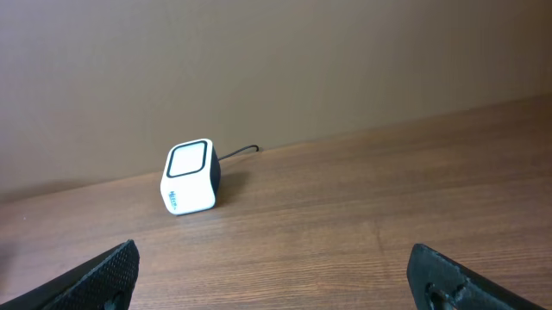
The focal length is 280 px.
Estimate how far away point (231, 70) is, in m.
0.57
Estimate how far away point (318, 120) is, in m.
0.61
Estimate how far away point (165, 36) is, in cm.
55.4
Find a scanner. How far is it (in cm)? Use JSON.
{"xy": [191, 176], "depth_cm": 46.7}
